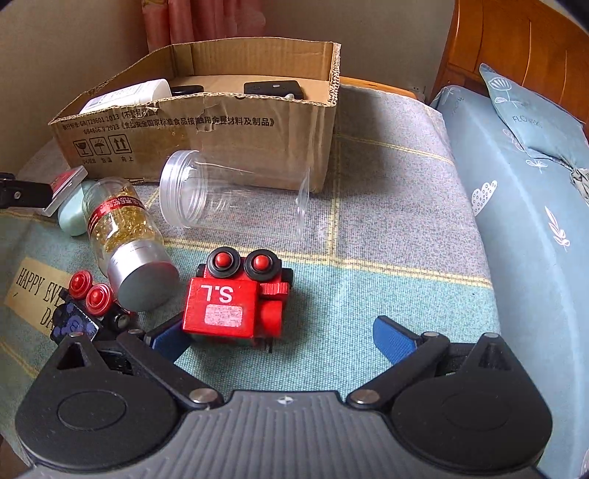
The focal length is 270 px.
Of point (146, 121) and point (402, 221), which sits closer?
point (146, 121)

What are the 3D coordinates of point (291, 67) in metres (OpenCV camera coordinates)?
(0.008, -0.259, 0.322)

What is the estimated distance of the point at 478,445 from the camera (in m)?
0.033

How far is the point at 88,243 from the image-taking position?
0.586ft

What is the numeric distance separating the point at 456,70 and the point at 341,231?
104.5 cm

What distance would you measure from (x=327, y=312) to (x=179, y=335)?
8.4 centimetres

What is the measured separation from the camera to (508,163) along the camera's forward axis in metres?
0.471

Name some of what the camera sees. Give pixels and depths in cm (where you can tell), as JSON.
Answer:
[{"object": "dark toy car", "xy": [87, 310], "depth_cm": 12.3}, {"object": "clear empty jar", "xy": [236, 195]}, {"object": "cardboard box", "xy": [228, 136], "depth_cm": 16.7}, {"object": "red toy train", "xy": [236, 299], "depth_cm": 12.9}]

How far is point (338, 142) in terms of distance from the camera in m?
0.254

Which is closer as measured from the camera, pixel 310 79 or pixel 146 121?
pixel 146 121

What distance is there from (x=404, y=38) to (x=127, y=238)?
1.261 m

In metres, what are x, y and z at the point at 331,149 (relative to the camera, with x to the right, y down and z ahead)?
(0.043, -0.098, 0.246)

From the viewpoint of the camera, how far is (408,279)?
0.170 meters

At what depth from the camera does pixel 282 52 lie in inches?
11.95

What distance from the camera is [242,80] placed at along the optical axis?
1.062 feet

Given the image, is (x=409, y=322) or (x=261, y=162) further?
(x=261, y=162)

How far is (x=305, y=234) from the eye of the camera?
0.615 feet

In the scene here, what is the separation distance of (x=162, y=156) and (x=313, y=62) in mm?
262
